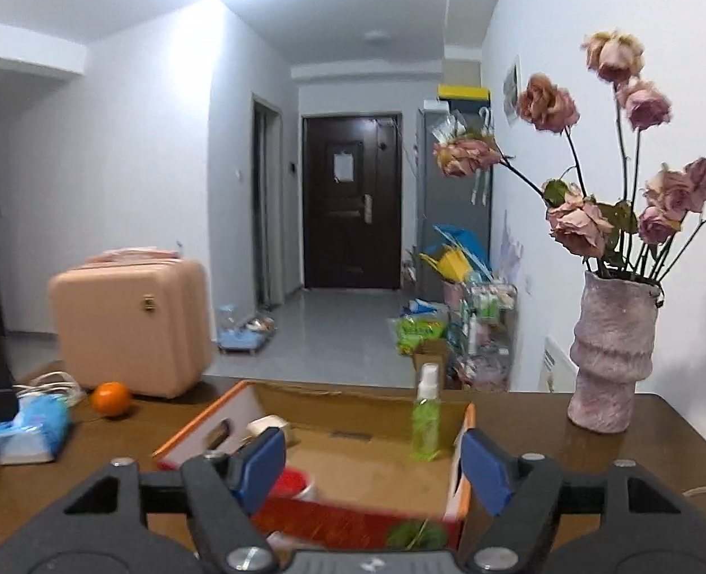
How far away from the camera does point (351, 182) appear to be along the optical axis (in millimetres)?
4841

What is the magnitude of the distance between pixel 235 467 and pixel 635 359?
0.592m

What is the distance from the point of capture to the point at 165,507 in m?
0.086

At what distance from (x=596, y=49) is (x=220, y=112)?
3.016 m

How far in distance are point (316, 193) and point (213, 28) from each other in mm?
2564

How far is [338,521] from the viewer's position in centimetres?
34.1

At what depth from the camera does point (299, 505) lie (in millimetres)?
349

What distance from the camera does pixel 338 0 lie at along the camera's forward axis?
278.5cm

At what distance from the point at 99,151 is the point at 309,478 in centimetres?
342.5

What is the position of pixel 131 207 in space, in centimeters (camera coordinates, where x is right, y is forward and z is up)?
(-171.0, 289.3, 65.0)

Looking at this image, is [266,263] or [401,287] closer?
[266,263]

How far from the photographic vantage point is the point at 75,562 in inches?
1.82

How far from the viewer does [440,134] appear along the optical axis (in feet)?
9.720

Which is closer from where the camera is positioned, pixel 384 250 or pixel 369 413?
pixel 369 413

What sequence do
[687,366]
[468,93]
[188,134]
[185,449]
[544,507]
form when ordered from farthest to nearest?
[468,93], [188,134], [687,366], [185,449], [544,507]

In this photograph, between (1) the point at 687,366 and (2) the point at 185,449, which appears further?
(1) the point at 687,366

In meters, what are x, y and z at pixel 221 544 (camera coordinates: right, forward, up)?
(-0.023, 0.060, -0.043)

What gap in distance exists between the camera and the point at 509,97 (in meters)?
2.122

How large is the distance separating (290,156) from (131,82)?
2.173 m

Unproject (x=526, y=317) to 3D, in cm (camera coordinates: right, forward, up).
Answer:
(82.3, 187.3, -13.3)

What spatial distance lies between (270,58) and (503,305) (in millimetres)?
3345

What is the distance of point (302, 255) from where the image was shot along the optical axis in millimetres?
5069

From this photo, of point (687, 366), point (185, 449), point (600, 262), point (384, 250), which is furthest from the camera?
point (384, 250)
